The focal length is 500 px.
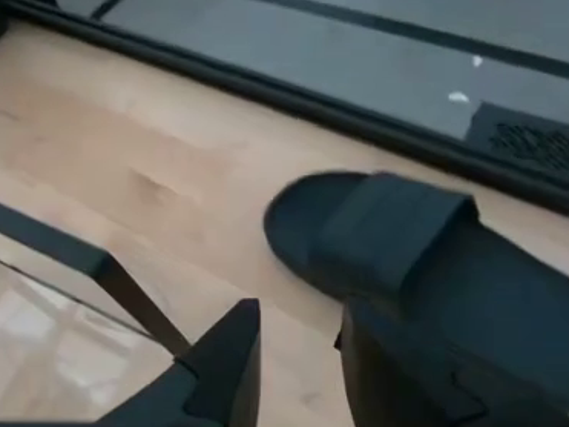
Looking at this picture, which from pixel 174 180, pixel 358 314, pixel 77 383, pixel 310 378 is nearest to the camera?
pixel 358 314

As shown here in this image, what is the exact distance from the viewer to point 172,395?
6.1cm

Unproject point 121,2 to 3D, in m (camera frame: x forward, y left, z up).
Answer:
(2.078, 0.690, 0.889)

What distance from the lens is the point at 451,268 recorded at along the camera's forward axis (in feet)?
1.018

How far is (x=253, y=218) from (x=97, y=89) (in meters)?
0.234

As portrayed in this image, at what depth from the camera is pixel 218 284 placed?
0.364 m

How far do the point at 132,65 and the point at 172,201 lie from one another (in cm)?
18.7

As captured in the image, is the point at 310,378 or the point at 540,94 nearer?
the point at 310,378

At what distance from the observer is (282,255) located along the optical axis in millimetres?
349

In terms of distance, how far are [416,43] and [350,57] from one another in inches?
8.74

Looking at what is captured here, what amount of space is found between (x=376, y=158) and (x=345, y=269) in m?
0.133

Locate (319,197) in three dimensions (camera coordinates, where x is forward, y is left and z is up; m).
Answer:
(0.365, -0.025, 0.011)

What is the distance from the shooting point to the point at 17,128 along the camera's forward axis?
47.8cm

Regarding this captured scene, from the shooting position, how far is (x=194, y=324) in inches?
13.73

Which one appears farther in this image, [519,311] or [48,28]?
[48,28]

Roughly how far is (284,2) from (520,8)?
82.4cm

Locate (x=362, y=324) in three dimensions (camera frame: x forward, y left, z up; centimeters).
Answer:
(9.0, -1.4, -2.0)

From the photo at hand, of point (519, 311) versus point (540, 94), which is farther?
point (540, 94)

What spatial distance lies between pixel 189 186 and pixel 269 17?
1640mm

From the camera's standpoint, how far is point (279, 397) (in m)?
0.316

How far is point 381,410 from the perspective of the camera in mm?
80

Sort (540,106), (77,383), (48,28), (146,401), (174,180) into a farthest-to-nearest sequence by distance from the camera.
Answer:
(540,106) → (48,28) → (174,180) → (77,383) → (146,401)

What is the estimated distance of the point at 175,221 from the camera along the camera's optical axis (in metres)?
0.398
